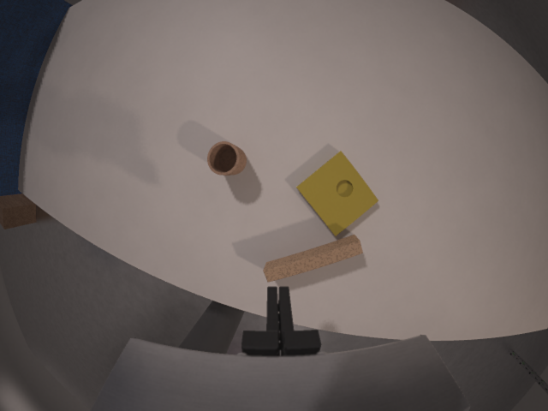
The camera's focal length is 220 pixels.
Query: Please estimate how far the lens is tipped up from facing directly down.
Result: 9 deg
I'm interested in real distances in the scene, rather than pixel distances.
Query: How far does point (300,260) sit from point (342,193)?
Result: 76 millimeters
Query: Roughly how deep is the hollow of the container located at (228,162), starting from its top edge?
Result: 25 millimeters
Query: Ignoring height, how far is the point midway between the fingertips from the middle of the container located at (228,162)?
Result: 111 millimeters
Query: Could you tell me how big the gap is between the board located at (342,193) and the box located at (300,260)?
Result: 7 millimeters
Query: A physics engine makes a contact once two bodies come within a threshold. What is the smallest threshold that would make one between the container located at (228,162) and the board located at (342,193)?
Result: 55 millimeters
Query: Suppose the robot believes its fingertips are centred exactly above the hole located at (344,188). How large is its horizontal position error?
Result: 89 millimeters
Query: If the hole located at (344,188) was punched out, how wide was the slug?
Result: 17 millimeters
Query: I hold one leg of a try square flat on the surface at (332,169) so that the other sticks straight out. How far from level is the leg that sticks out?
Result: 90 deg
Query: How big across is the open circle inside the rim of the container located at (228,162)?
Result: 26 millimeters
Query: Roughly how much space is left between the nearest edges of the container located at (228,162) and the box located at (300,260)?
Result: 96 millimeters
